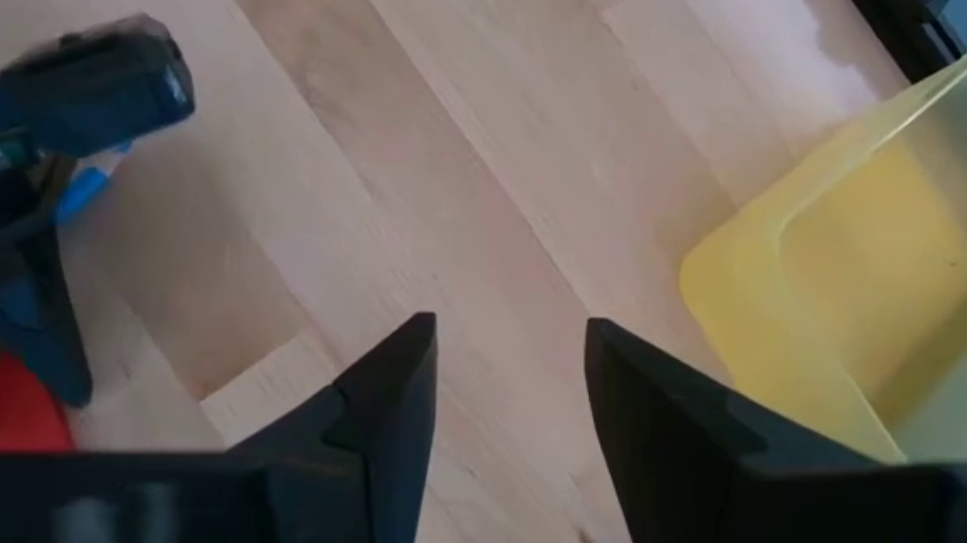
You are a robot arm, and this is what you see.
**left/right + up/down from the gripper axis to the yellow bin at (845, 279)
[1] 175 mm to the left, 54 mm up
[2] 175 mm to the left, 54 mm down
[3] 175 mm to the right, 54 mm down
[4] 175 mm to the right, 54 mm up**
[3]

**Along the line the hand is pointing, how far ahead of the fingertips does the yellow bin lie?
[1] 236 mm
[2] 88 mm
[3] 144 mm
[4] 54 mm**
[3]

